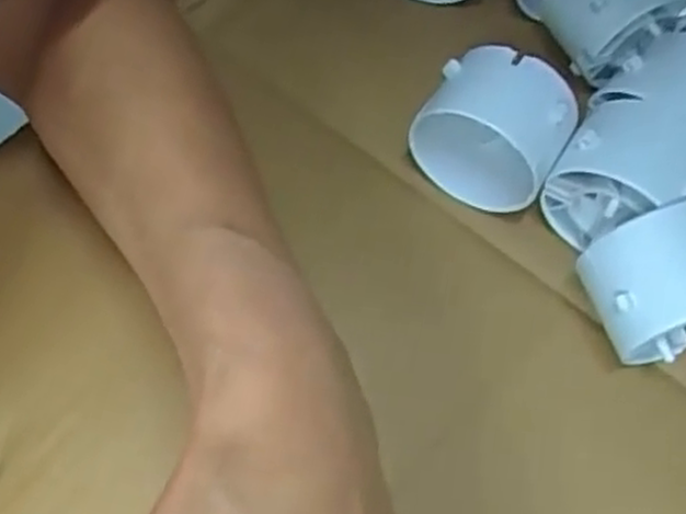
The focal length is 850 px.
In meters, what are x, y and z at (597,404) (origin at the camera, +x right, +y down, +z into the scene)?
(0.082, 0.048, 0.283)

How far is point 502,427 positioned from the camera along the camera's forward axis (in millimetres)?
275

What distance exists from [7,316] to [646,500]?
0.216 meters

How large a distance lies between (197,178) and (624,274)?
0.439ft

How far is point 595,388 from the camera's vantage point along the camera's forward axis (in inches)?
11.31

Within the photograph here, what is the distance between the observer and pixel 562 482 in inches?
10.70

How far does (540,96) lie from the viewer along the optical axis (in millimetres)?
286

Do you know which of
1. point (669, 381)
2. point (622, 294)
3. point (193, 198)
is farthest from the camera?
point (669, 381)

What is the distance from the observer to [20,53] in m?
0.293

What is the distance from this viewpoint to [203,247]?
0.209 metres

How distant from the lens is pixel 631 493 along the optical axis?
0.895 ft

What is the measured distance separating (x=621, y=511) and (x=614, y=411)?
31mm

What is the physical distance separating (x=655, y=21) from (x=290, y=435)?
0.217 metres

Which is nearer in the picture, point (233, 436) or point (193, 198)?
point (233, 436)

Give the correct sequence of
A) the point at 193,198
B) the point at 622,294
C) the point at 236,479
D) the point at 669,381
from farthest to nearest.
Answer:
the point at 669,381, the point at 622,294, the point at 193,198, the point at 236,479

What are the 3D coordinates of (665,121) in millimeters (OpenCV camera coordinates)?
(106, -45, 282)

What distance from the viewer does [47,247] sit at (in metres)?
0.295

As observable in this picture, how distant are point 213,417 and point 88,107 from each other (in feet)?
0.372

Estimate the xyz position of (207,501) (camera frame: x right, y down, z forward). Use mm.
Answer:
(-26, 47, 166)

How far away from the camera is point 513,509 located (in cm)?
26.8

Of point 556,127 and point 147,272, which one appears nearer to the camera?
point 147,272

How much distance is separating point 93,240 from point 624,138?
0.182m
